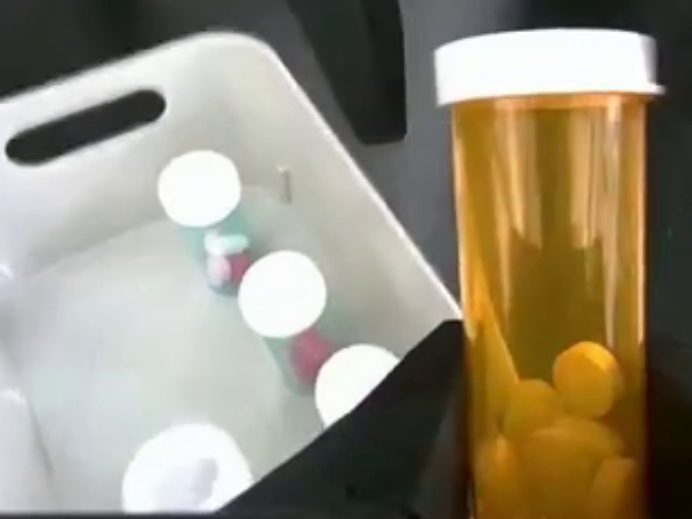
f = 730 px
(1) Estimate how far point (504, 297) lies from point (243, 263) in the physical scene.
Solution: 9.2 inches
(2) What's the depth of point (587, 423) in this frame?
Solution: 3.3 inches
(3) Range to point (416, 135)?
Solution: 14.1 inches
